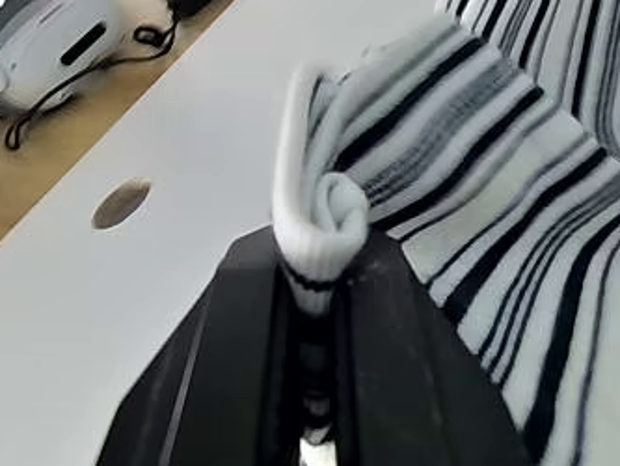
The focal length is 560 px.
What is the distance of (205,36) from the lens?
22.93 inches

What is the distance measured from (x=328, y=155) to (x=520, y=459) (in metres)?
0.051

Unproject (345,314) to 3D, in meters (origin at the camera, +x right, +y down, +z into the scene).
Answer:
(0.004, 0.010, 0.067)

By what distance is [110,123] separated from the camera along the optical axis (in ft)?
1.785

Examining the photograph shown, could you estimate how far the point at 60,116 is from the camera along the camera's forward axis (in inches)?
25.56

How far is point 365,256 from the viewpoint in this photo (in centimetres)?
7.4

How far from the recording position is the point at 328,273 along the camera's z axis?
7.3 cm

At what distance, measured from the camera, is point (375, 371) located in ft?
0.199

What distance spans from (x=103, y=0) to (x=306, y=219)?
2.260 feet

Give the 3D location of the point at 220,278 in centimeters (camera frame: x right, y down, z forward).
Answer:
(-1.1, 0.6, 7.3)

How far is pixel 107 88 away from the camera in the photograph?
0.636m

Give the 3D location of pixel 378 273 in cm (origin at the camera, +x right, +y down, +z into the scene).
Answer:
(0.9, 0.5, 7.1)

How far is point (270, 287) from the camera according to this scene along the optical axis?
2.77 inches

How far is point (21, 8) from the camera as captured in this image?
2.143 feet
